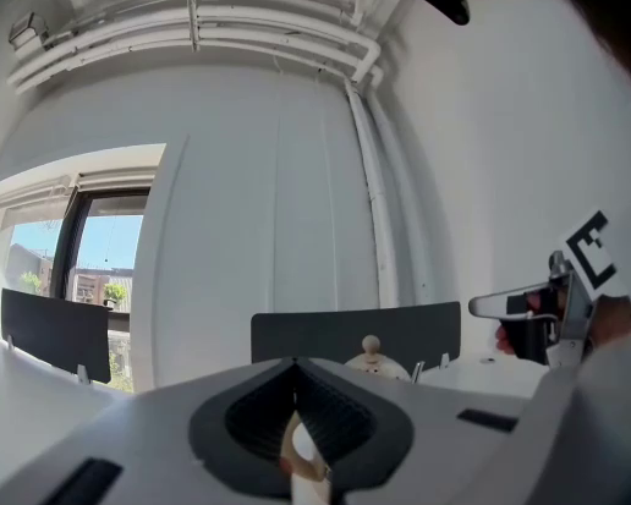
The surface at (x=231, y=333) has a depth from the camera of 59.2 cm.
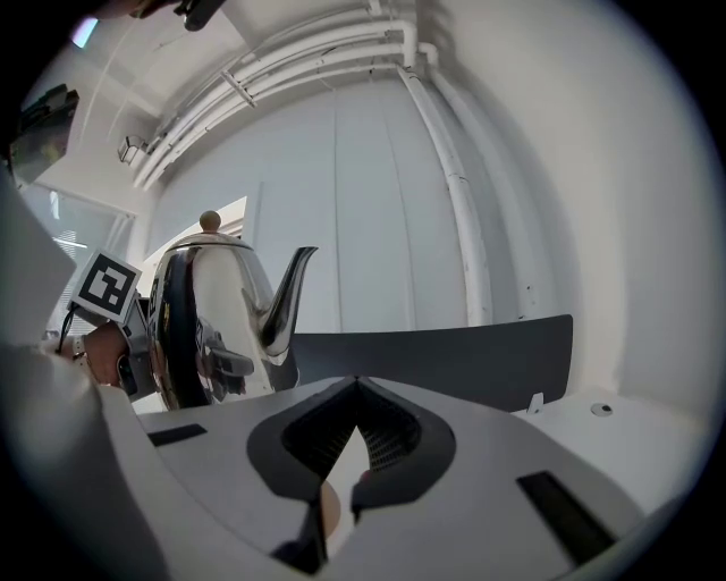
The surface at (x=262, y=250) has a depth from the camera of 78.8 cm.
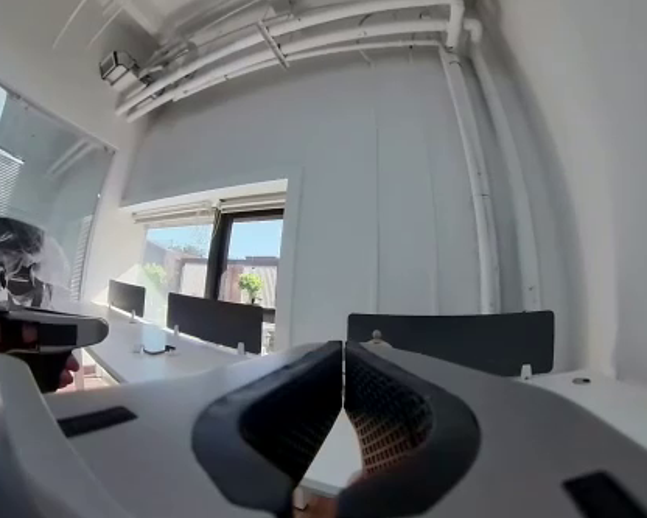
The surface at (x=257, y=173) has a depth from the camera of 147.3 cm.
